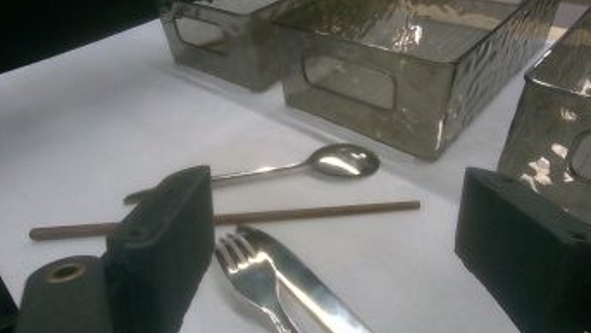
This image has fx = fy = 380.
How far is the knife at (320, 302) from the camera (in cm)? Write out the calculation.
Real size ≈ 1.5 cm
Opposite edges: (310, 313), (330, 292)
Apparent size = √((330 - 310)² + (313 - 292)²) = 29 px
Depth = focal length × real size / apparent size = 380 × 1.5 / 29 = 19.7 cm
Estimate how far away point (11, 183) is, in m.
0.294
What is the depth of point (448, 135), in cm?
26.7
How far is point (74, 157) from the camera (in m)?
0.314
